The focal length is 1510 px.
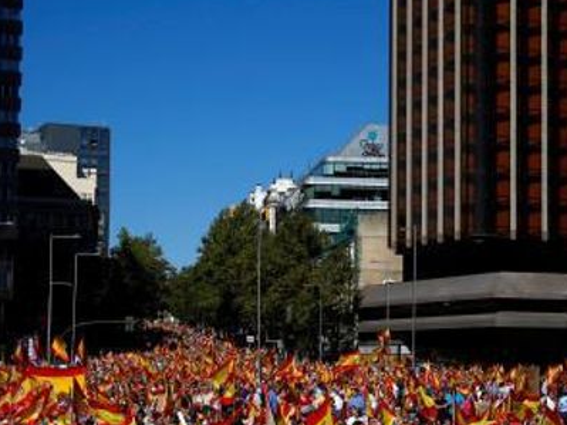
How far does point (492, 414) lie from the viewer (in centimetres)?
2941

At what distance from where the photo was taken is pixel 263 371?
55864mm

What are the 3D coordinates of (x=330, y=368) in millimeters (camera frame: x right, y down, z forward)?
(1698, 5675, 54791)

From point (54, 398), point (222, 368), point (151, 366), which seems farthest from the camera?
point (151, 366)

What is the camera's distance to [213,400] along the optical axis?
39.0 m

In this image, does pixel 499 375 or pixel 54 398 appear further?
pixel 499 375

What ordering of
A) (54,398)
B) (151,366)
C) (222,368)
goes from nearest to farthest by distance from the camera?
(54,398), (222,368), (151,366)

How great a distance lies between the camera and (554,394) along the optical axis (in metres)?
38.0

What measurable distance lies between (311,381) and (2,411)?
55.5 feet

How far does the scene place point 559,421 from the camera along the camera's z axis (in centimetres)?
2362

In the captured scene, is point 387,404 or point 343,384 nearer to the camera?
point 387,404

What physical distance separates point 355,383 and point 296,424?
58.5 feet

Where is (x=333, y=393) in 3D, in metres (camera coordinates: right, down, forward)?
(1.30, 4.72, 39.44)

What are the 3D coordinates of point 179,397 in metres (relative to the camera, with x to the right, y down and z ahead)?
(-2.73, 4.87, 39.92)

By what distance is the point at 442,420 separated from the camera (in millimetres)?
35190

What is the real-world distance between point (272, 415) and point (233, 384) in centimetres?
2544

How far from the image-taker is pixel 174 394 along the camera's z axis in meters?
40.4

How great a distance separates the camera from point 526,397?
3147 centimetres

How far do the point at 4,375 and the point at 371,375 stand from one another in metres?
13.6

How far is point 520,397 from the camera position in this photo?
101 ft

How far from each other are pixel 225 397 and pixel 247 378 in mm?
12452

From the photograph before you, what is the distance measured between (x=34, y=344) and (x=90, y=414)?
1202 inches
